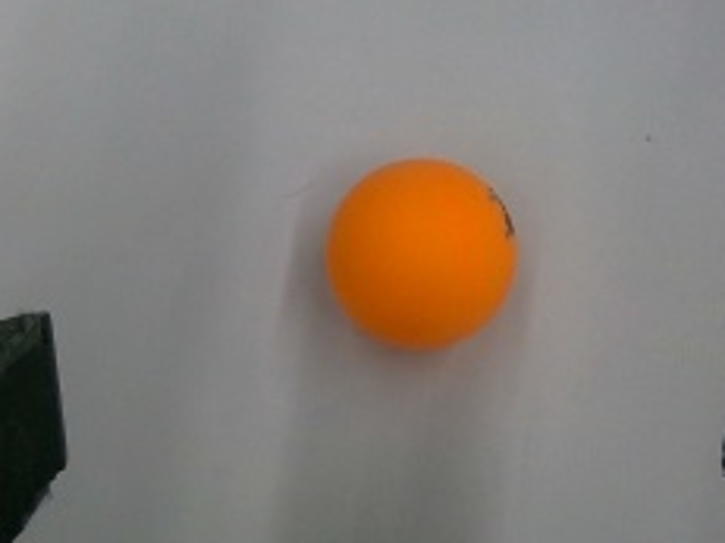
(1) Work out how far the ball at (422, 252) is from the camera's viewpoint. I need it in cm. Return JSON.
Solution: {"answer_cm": 13.4}
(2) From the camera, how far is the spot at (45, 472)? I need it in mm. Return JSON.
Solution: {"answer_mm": 81}
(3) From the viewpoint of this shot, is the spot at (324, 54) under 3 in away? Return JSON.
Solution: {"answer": false}
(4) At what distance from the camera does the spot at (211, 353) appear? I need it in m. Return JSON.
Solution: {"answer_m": 0.173}
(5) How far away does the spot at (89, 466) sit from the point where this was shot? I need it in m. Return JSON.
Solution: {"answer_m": 0.168}
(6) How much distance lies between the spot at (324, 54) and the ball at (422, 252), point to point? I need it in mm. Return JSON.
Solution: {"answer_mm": 84}
